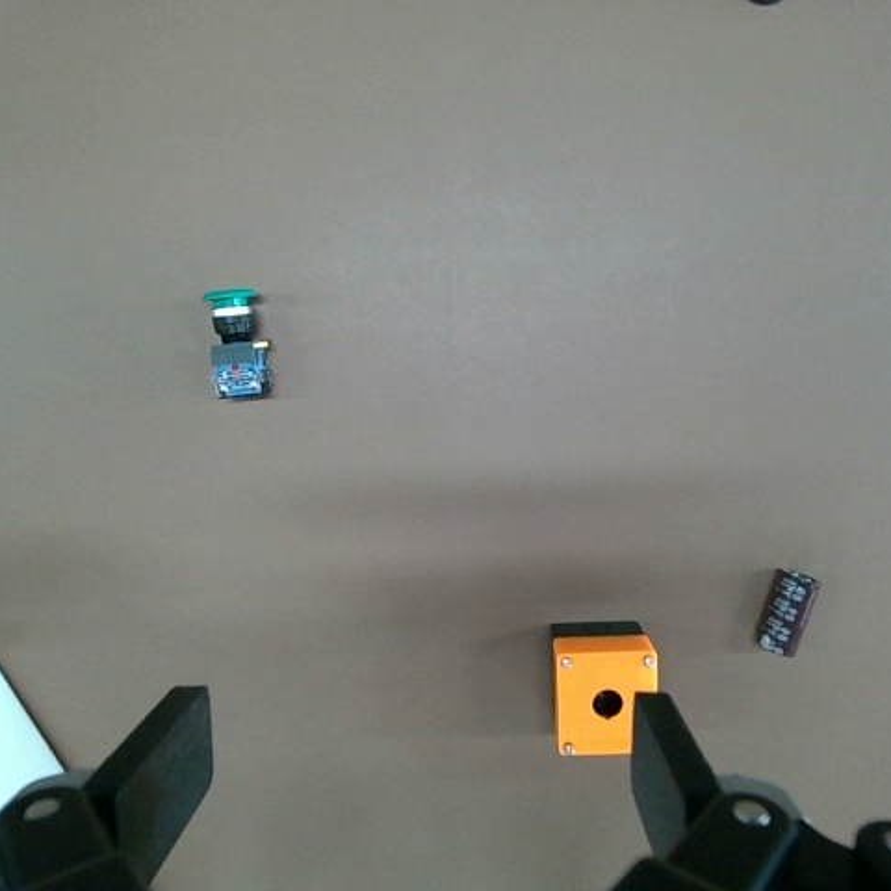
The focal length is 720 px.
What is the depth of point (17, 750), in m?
0.569
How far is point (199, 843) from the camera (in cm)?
60.9
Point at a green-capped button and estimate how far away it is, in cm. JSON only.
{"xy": [234, 344], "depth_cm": 52.5}
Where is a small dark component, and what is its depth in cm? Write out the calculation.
Location: (787, 611)
Edge pixels: (773, 651), (799, 572)
Apparent size = √((799 − 773)² + (651 − 572)²) = 83 px
True size ≈ 6.4 cm
Distance from the camera = focal length × true size ÷ apparent size = 720 × 6.4 ÷ 83 = 55.5 cm
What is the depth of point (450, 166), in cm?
53.2
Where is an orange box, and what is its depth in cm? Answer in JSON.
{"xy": [604, 695], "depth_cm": 52.9}
